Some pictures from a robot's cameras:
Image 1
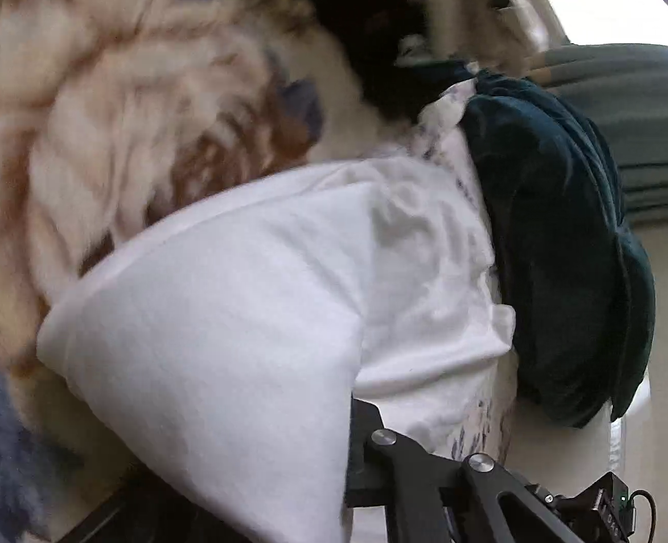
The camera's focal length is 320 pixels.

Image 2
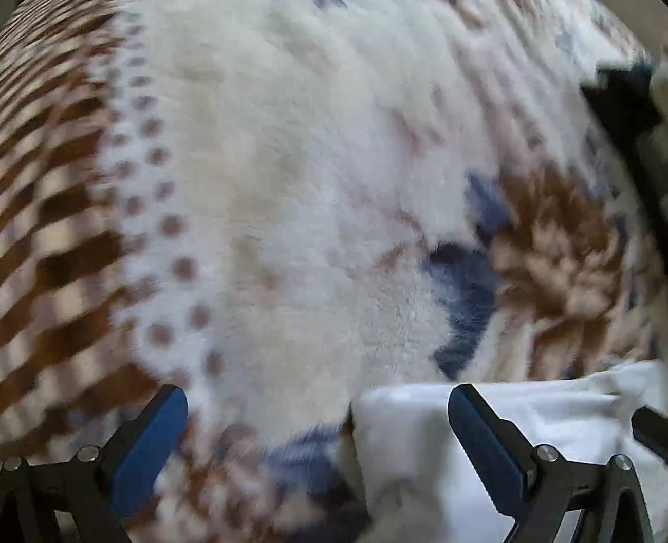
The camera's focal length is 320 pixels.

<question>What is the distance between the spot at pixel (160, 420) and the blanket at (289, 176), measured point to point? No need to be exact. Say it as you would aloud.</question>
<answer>eleven centimetres</answer>
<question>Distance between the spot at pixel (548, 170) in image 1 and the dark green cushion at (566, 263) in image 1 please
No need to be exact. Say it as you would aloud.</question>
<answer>seventeen centimetres</answer>
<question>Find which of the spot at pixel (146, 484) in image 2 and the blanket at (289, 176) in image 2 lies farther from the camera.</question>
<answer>the blanket at (289, 176) in image 2</answer>
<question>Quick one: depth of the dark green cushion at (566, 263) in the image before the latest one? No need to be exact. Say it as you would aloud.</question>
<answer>forty-six centimetres</answer>
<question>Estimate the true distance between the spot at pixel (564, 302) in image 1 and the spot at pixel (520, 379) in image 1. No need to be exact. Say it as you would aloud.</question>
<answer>twenty-six centimetres</answer>
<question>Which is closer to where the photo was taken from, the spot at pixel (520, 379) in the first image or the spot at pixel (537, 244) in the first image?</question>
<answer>the spot at pixel (537, 244) in the first image</answer>
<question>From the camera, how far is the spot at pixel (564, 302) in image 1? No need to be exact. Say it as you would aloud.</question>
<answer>forty-eight centimetres</answer>
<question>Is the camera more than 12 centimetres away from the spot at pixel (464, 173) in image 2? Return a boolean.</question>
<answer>true</answer>
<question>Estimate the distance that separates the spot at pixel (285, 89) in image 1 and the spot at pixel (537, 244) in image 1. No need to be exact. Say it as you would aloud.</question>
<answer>forty-nine centimetres</answer>
